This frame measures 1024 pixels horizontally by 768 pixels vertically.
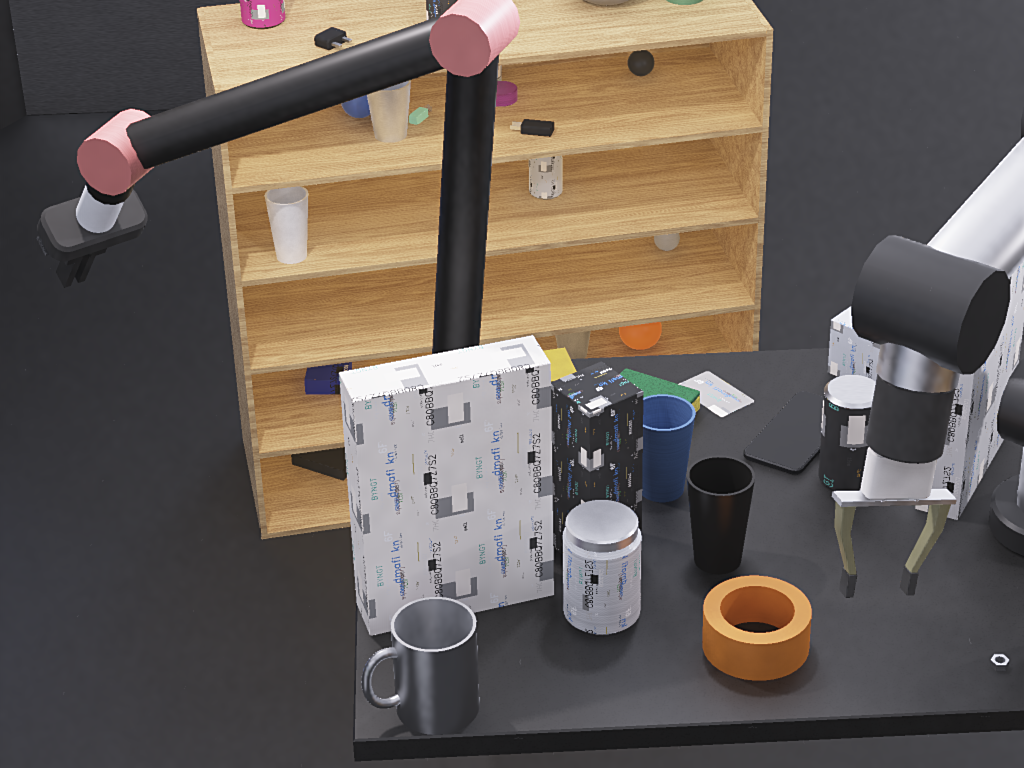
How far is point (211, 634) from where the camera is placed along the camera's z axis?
134.34 inches

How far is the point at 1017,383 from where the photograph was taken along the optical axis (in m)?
2.353

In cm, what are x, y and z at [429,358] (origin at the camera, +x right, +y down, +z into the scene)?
(-8.2, -2.5, 222.8)

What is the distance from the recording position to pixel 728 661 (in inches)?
88.88

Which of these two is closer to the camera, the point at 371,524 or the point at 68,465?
the point at 371,524

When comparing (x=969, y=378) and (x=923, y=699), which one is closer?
(x=923, y=699)

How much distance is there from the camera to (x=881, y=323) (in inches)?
78.16

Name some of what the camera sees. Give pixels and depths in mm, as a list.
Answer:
- nut (999,662): 2273 mm
- cup (719,511): 2346 mm

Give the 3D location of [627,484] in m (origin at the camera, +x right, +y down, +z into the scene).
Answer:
(0.122, 0.107, 2.368)

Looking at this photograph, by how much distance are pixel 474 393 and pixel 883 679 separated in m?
0.506

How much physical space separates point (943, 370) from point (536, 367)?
424 mm

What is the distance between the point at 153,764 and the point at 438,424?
116.9 cm

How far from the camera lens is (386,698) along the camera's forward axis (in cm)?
220.3

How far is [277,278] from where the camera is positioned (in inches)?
132.08

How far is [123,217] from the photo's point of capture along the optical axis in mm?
2444

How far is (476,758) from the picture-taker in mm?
3171

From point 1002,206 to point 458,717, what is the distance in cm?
71.8

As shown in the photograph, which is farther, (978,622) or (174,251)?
(174,251)
